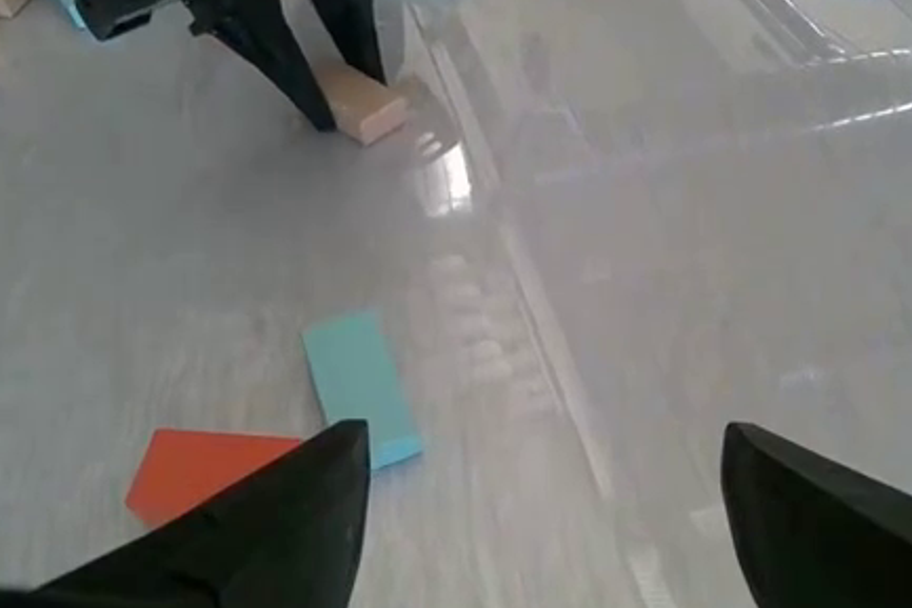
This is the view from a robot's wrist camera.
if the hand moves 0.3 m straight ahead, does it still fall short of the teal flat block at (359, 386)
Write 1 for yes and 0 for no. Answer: 0
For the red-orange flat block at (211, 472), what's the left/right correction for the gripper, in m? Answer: left by 0.101 m
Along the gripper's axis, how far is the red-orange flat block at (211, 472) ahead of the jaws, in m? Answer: 0.105 m
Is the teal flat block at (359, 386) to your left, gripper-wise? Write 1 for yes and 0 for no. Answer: 1
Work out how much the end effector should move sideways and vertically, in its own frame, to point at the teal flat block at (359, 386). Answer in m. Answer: left by 0.054 m, down by 0.048 m
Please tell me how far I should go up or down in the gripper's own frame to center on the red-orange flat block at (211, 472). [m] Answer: down by 0.068 m
